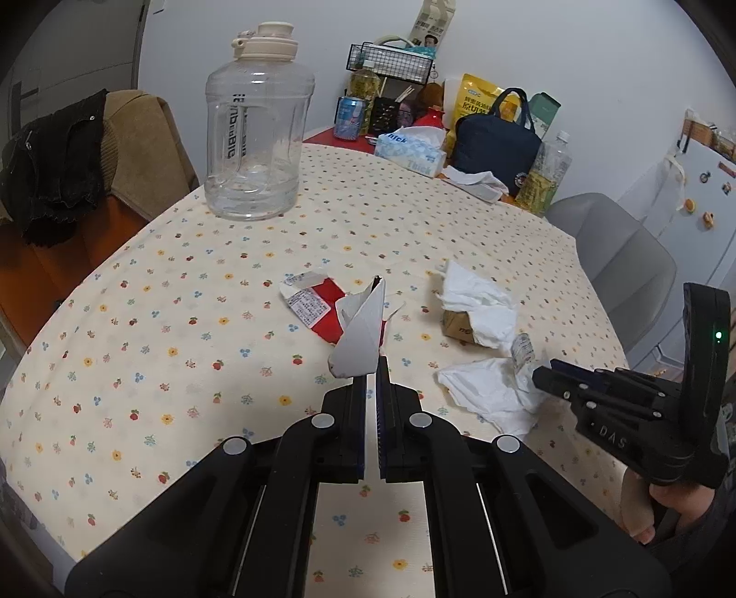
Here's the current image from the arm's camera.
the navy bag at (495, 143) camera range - 22.6 inches
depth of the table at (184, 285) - 8.2 inches
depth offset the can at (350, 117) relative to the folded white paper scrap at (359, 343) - 19.4 inches
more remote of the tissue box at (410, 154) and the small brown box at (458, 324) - the tissue box
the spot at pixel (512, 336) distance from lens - 8.4 inches
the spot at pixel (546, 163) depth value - 19.9 inches
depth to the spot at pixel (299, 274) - 9.5 inches
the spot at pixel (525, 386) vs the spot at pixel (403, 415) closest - the spot at pixel (403, 415)
